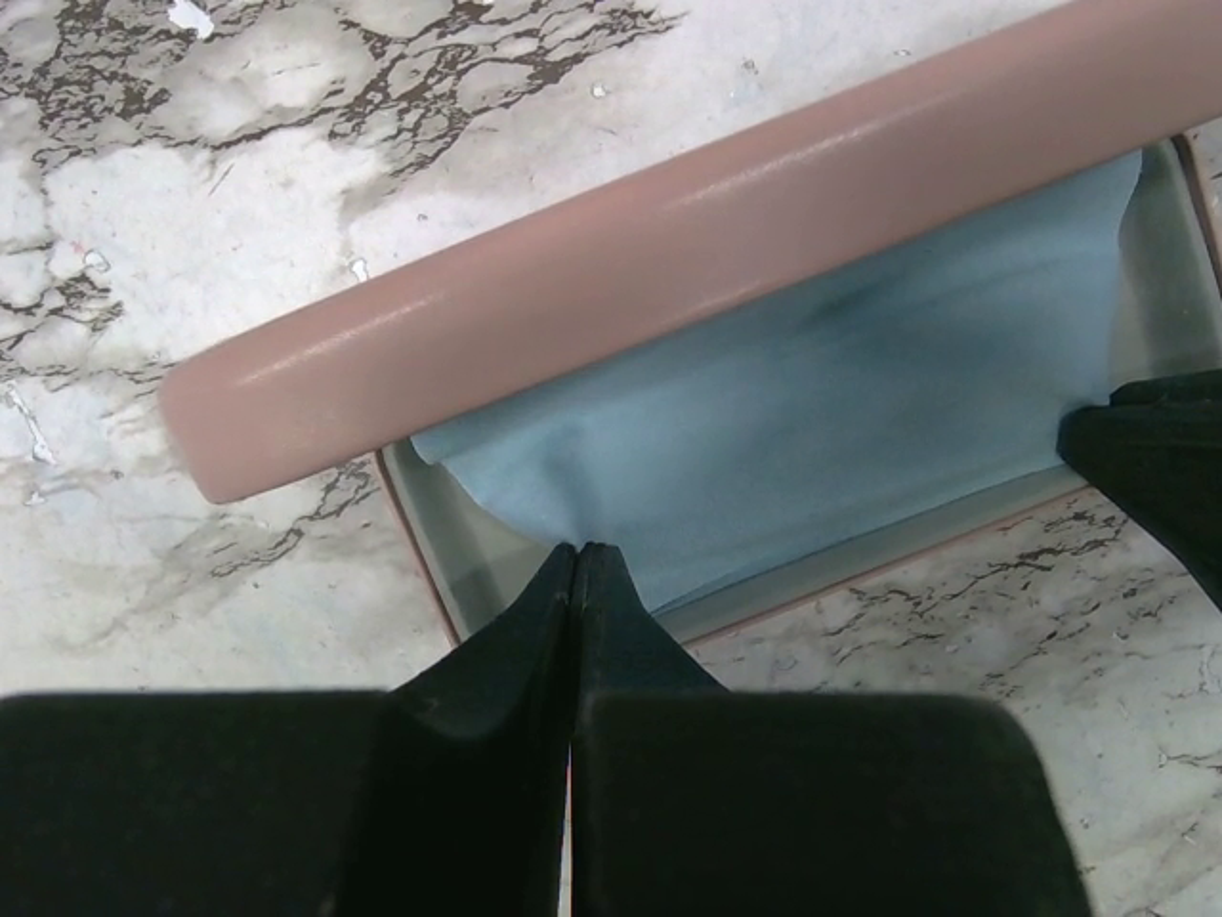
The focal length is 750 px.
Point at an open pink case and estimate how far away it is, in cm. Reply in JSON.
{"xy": [669, 230], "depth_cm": 7.5}
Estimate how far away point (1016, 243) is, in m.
0.138
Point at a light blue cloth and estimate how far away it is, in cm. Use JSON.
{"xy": [821, 423], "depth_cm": 14.7}
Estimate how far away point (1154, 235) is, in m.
0.149
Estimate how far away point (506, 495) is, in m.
0.147
